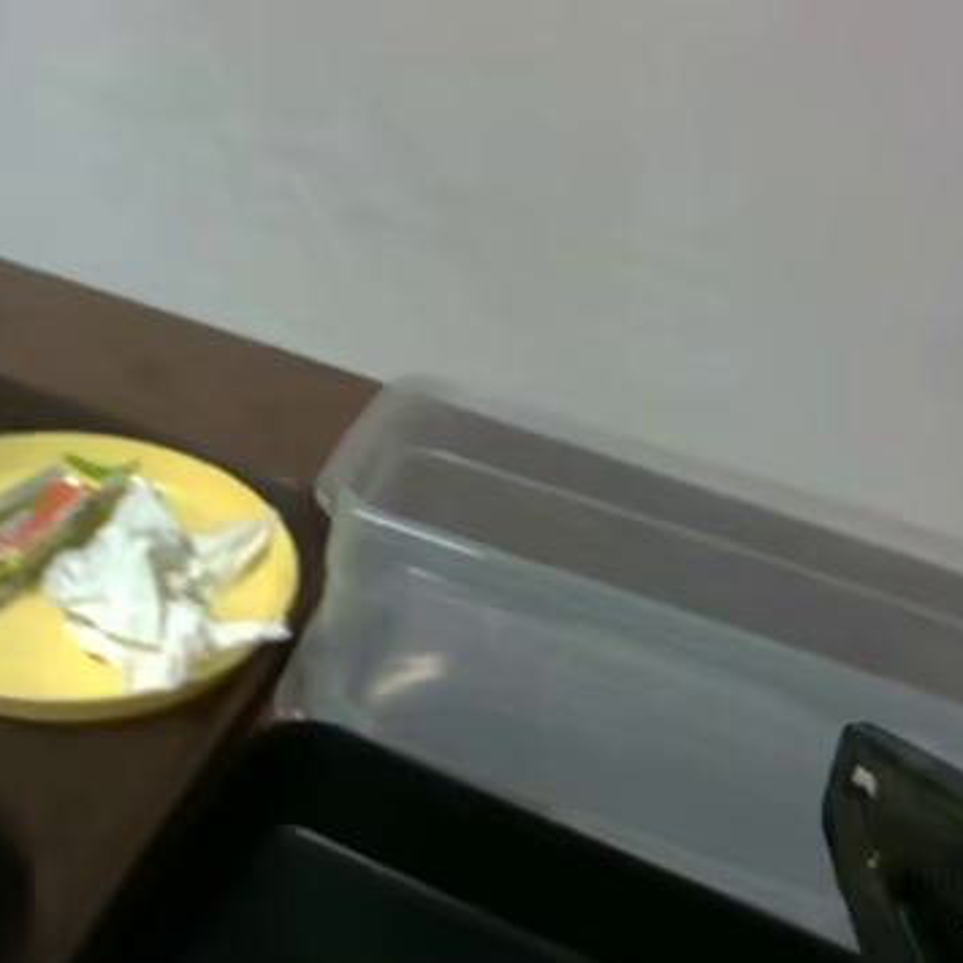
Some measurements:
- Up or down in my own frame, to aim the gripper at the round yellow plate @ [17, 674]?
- In gripper coordinates, the vertical direction toward the round yellow plate @ [17, 674] is down.
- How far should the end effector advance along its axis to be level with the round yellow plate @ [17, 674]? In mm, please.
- The round yellow plate @ [17, 674] is 190 millimeters ahead.
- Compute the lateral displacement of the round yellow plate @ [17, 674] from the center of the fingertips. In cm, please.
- Maybe 13.1 centimeters left.
